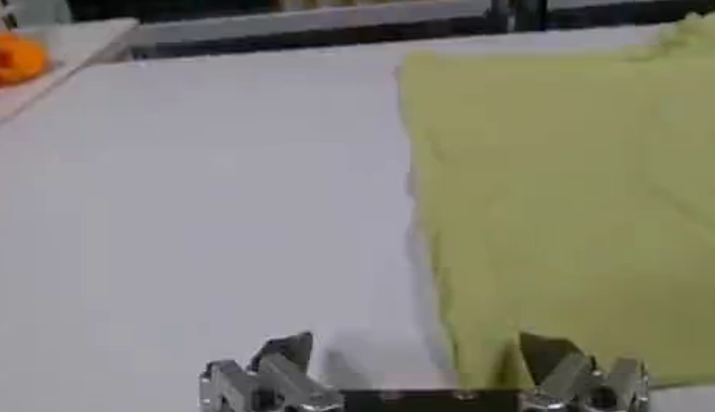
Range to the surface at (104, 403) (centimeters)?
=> 22.1 cm
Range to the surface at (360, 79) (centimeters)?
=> 52.2 cm
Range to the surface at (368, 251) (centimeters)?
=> 29.0 cm
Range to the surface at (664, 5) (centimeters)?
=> 124.0 cm
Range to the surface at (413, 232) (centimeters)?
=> 30.1 cm
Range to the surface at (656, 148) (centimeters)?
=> 35.5 cm
